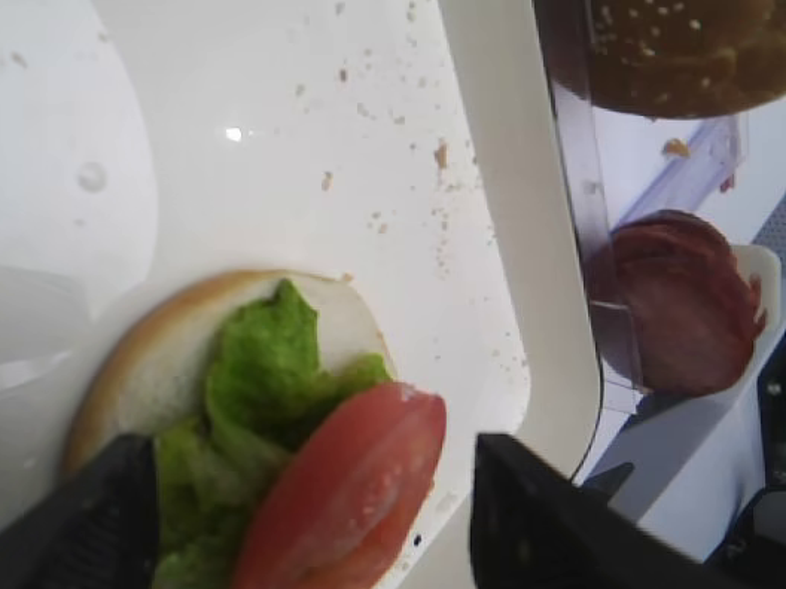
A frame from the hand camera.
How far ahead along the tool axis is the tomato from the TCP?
Approx. 1.4 cm
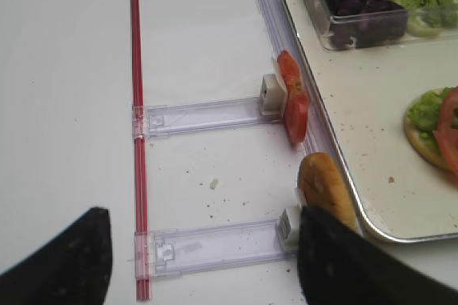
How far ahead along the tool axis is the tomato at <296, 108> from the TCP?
Approx. 23.4 cm
